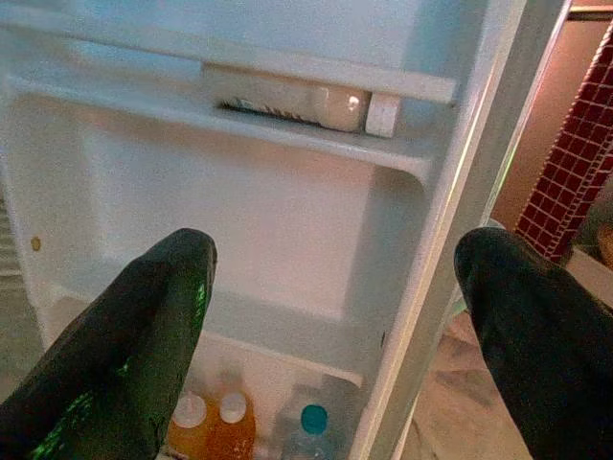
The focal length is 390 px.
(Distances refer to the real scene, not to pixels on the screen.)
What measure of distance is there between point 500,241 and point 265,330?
27.3 cm

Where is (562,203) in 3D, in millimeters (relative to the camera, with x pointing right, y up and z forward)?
(745, 64, 1114)

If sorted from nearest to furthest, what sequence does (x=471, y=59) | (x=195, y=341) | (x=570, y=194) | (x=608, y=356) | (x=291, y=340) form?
1. (x=608, y=356)
2. (x=195, y=341)
3. (x=471, y=59)
4. (x=291, y=340)
5. (x=570, y=194)

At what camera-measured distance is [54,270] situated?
35.4 cm

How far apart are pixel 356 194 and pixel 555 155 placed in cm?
112.5

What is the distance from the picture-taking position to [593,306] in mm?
67

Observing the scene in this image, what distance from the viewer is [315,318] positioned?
35.0cm

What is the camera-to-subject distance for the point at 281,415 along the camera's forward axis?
0.423 m

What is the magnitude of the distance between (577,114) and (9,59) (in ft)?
4.165

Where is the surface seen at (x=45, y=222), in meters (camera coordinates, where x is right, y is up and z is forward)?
(-0.234, 0.003, 0.341)

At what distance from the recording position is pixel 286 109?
237 millimetres

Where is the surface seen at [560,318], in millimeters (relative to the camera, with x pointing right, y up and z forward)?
(43, -16, 65)

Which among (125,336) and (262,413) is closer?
(125,336)

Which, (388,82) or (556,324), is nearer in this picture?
(556,324)

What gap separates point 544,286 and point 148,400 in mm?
74

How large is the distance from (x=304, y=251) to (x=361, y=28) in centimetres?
17.4

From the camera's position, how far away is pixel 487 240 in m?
0.093

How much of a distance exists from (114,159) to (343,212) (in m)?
0.199

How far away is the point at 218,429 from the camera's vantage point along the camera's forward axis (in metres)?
0.436

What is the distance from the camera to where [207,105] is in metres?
0.254

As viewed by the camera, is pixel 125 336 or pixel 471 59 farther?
pixel 471 59

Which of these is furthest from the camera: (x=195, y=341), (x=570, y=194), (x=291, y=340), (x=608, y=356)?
(x=570, y=194)

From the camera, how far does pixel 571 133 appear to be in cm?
108.9
